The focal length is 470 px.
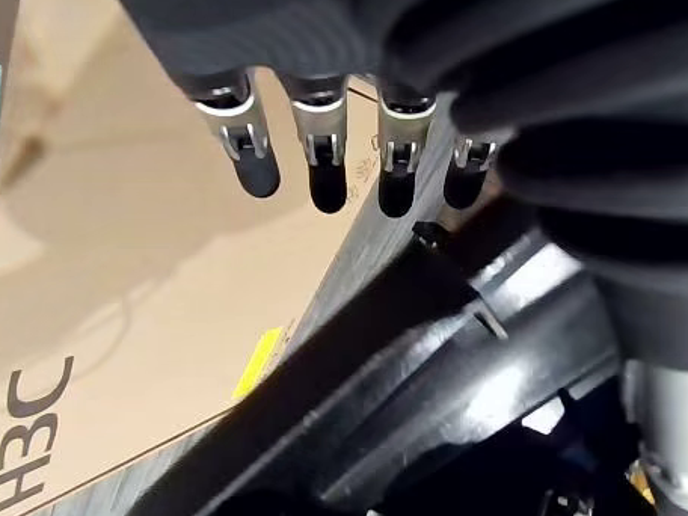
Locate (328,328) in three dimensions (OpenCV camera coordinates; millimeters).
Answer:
(-6, 26, 170)

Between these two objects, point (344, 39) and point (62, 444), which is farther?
point (62, 444)

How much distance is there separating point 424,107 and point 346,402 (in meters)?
0.096

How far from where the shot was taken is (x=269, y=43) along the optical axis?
0.088 meters

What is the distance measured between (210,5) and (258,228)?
307 millimetres

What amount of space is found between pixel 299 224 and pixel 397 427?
0.274 m

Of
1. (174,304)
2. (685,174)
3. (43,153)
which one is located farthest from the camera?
(174,304)

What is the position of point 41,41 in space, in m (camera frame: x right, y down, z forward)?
(-0.130, -0.092, 0.222)

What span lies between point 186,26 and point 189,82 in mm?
23

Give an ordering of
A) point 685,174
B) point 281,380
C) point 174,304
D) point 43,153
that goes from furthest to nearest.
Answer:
point 174,304 → point 43,153 → point 281,380 → point 685,174

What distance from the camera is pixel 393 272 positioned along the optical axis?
16.4cm

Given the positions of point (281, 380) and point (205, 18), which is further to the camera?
point (281, 380)

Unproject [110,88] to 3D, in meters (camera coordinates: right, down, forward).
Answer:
(-0.111, -0.080, 0.242)

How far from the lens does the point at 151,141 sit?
270 millimetres

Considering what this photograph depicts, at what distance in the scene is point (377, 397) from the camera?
0.529ft

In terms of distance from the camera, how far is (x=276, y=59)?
9.2 cm

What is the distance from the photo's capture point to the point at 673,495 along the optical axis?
0.507ft

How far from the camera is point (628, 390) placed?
13.5cm

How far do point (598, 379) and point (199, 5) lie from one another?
0.198 metres

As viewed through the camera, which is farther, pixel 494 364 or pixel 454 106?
pixel 494 364

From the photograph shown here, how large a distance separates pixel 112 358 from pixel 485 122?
34.9 centimetres

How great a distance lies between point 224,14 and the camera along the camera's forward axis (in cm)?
8.3

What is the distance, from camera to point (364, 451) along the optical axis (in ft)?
0.594
